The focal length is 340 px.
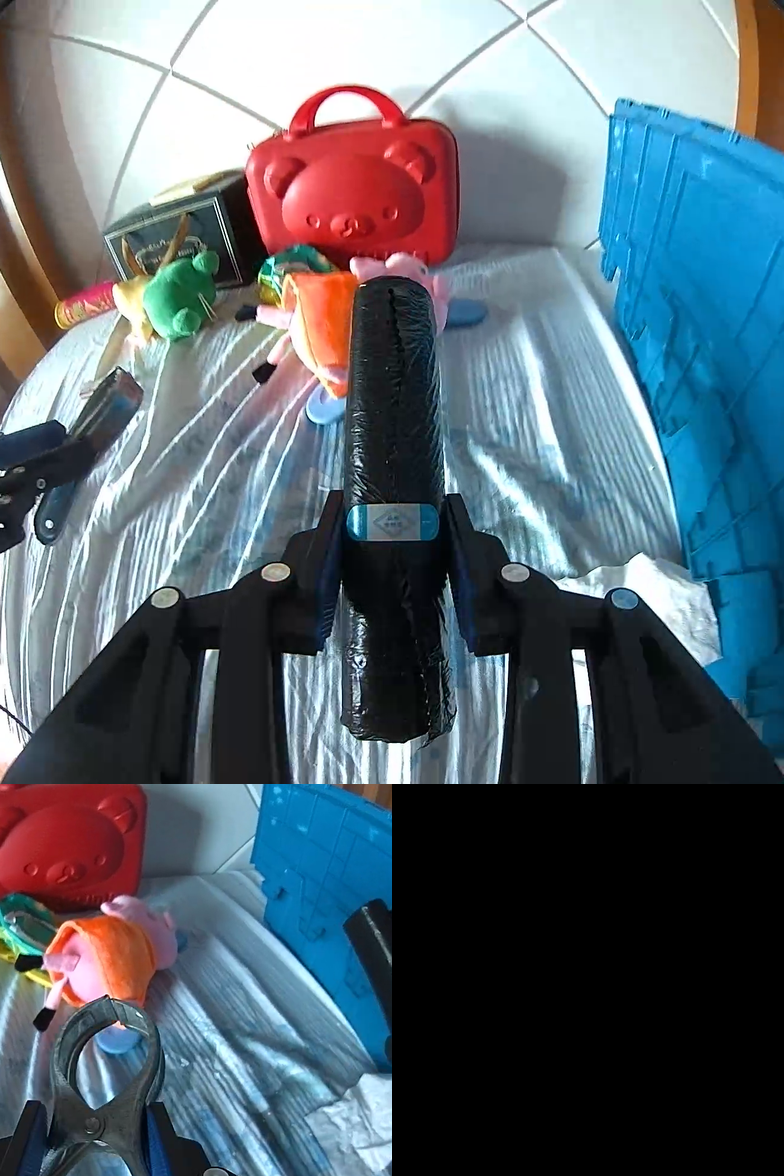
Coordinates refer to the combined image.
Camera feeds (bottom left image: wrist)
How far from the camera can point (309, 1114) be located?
35.1cm

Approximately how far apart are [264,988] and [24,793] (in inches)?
16.63

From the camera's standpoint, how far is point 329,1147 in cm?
32.6

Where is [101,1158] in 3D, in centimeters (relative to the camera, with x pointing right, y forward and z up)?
(-7.6, 26.2, -15.6)

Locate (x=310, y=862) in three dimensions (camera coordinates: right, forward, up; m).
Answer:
(0.173, 0.458, 0.168)

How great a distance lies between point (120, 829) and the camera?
461 mm

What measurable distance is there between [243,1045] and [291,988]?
16.1 cm

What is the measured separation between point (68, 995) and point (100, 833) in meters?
0.24

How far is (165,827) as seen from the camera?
2.212 feet

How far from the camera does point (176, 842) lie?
0.71 meters

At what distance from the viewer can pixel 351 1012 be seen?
46.4cm

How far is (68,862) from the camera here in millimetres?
434

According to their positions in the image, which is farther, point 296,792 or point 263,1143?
point 296,792

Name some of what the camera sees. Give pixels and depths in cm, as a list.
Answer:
- red bear case (46,843): 40.0 cm
- blue plastic crate (353,865): 38.6 cm
- grey metal spring clamp (103,1065): 33.5 cm

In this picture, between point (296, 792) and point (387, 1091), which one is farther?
point (296, 792)

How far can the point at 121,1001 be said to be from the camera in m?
0.15

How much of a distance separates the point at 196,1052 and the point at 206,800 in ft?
1.84

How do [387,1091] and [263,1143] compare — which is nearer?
[263,1143]
